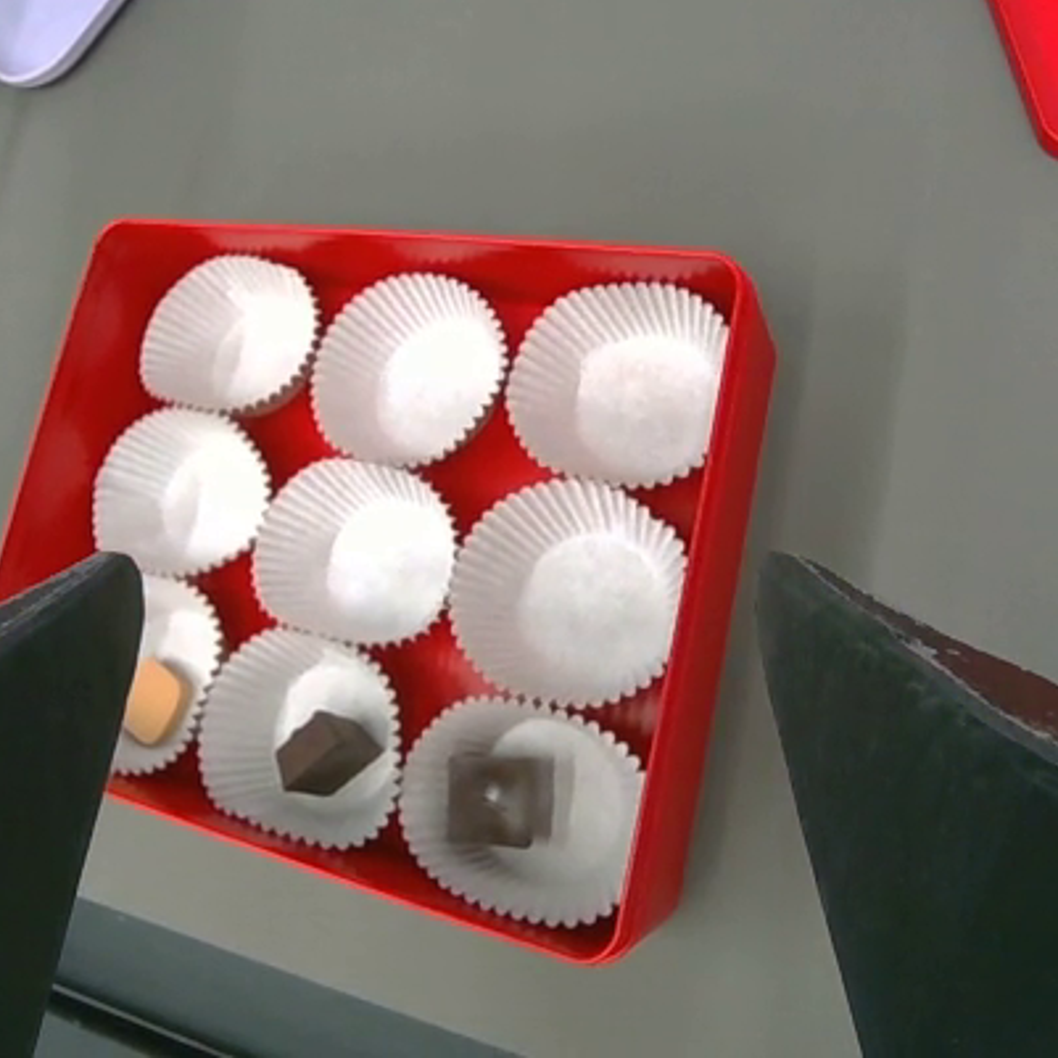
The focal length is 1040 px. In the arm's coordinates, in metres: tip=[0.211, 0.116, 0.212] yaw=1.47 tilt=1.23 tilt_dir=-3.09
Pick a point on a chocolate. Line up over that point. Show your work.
Chocolate: at (328, 753)
Where the gripper would land: (660, 670)
Offset right in the image ≈ -0.117 m
Offset up in the image ≈ -0.021 m
Image right, in the arm's axes = (cos(yaw), sin(yaw)) = (cos(1.47), sin(1.47)) = (0.101, 0.995)
Image up, in the arm's axes = (-sin(yaw), cos(yaw)) = (-0.995, 0.101)
Move = offset right * image right + offset up * image up = -0.117 * (0.101, 0.995) + (-0.021) * (-0.995, 0.101) = (0.009, -0.119) m
New position = tip + move = (0.211, 0.116) + (0.009, -0.119) = (0.220, -0.003) m
Distance to move = sqrt(0.009^2 + (-0.119)^2) = 0.119 m
Lined up to begin with (within 0.02 m)? 0.119 >= 0.02, so no
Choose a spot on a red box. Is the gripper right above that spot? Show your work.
Red box: at (93, 399)
Where the gripper would land: (660, 670)
Offset right in the image ≈ -0.216 m
Offset up in the image ≈ 0.109 m
Image right, in the arm's axes = (cos(yaw), sin(yaw)) = (cos(1.47), sin(1.47)) = (0.101, 0.995)
Image up, in the arm's axes = (-sin(yaw), cos(yaw)) = (-0.995, 0.101)
Move = offset right * image right + offset up * image up = -0.216 * (0.101, 0.995) + 0.109 * (-0.995, 0.101) = (-0.130, -0.204) m
New position = tip + move = (0.211, 0.116) + (-0.130, -0.204) = (0.081, -0.088) m
Distance to move = sqrt((-0.130)^2 + (-0.204)^2) = 0.242 m
Lined up (within 0.02 m)? 0.242 >= 0.02, so no
